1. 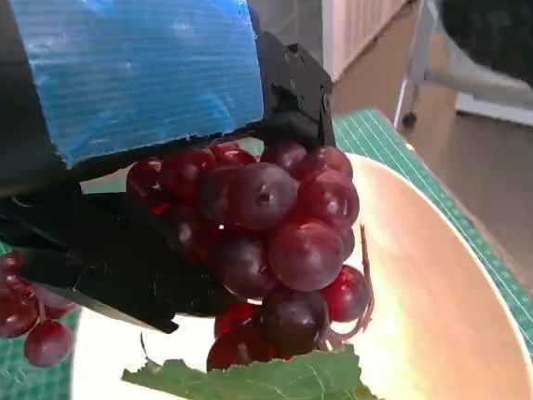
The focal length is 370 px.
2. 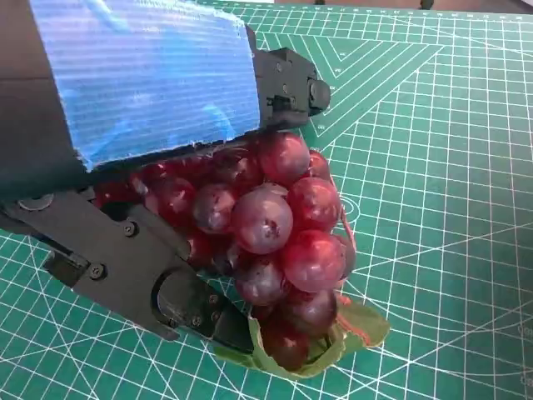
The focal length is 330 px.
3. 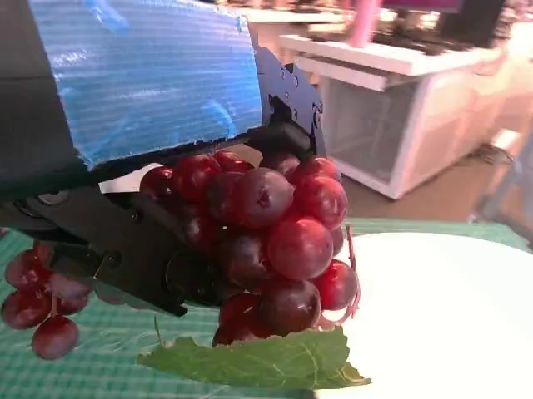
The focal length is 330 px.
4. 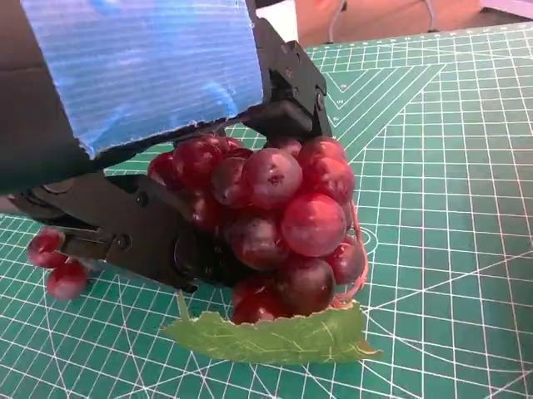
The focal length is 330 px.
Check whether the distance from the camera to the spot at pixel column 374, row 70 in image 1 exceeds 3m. No
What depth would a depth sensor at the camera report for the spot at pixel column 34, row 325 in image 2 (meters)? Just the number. 0.14
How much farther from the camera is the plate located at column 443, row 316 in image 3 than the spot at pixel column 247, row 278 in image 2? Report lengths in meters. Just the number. 0.19
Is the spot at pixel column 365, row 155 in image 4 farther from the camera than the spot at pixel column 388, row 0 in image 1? No
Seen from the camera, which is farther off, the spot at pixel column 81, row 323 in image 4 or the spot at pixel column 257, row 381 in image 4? spot at pixel column 81, row 323 in image 4
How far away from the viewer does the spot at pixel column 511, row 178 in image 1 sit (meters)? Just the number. 1.26
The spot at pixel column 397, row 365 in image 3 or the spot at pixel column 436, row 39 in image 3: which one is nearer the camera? spot at pixel column 397, row 365 in image 3
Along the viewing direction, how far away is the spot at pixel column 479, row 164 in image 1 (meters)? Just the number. 1.32
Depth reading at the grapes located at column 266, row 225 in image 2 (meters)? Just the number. 0.09
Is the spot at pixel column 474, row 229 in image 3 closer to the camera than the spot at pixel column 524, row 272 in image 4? No
